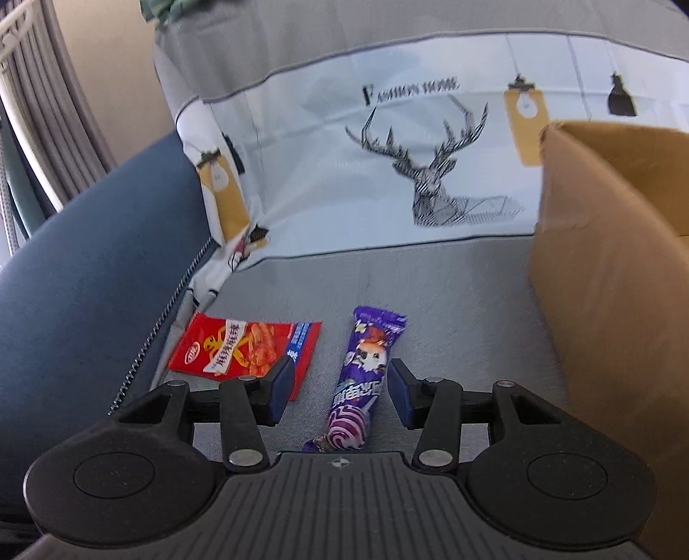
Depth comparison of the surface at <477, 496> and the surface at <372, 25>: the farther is the surface at <372, 25>.
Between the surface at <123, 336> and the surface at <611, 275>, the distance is 33 cm.
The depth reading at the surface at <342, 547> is 4 cm.
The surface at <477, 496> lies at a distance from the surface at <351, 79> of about 44 cm.
